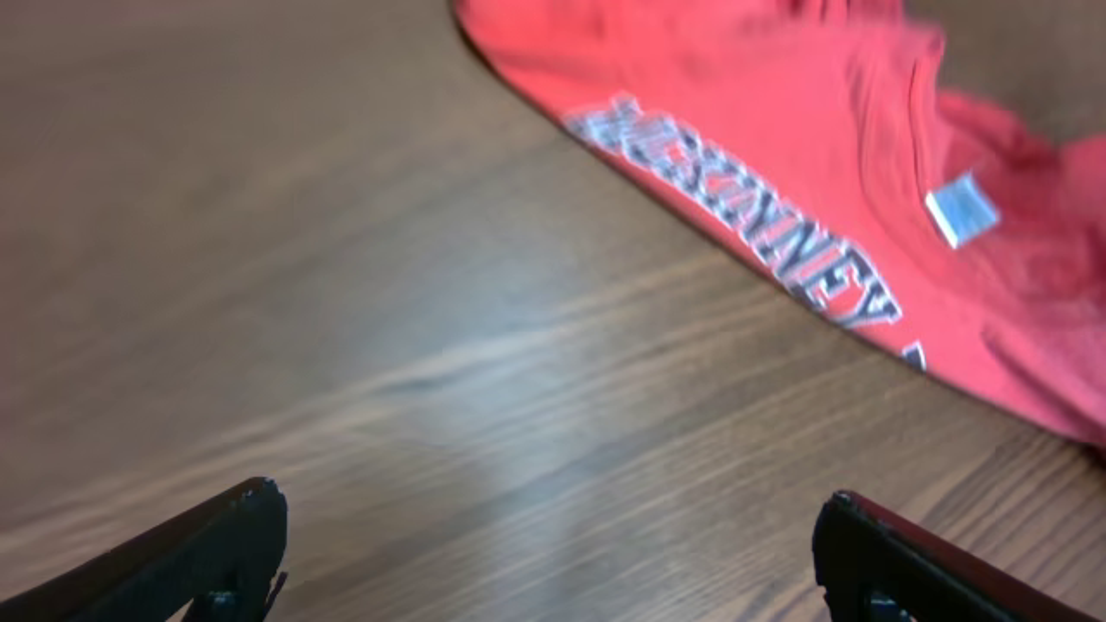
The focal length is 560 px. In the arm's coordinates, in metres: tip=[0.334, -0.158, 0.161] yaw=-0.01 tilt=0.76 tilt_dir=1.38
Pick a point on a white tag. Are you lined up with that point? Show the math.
White tag: pixel (961, 208)
Going straight down, the gripper lands at: (488, 488)
Error right in the picture ≈ 0.267 m
Error up in the picture ≈ 0.159 m
Picture right, in the arm's axes = (cos(yaw), sin(yaw)) = (cos(-0.01), sin(-0.01)) = (1.000, -0.010)
Picture up, in the arm's axes = (-sin(yaw), cos(yaw)) = (0.010, 1.000)
Move = error right * picture right + error up * picture up = 0.267 * (1.000, -0.010) + 0.159 * (0.010, 1.000) = (0.269, 0.156) m
Goal = tip + move = (0.334, -0.158) + (0.269, 0.156) = (0.603, -0.002) m
Length of the move = sqrt(0.269^2 + 0.156^2) = 0.311 m
Lined up (within 0.02 m)? 0.311 >= 0.02, so no
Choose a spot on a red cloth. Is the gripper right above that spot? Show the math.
Red cloth: pixel (762, 104)
Going straight down, the gripper lands at: (488, 488)
Error right in the picture ≈ 0.157 m
Error up in the picture ≈ 0.225 m
Picture right, in the arm's axes = (cos(yaw), sin(yaw)) = (cos(-0.01), sin(-0.01)) = (1.000, -0.010)
Picture up, in the arm's axes = (-sin(yaw), cos(yaw)) = (0.010, 1.000)
Move = error right * picture right + error up * picture up = 0.157 * (1.000, -0.010) + 0.225 * (0.010, 1.000) = (0.159, 0.223) m
Goal = tip + move = (0.334, -0.158) + (0.159, 0.223) = (0.493, 0.065) m
Length of the move = sqrt(0.159^2 + 0.223^2) = 0.274 m
Lined up (within 0.02 m)? 0.274 >= 0.02, so no
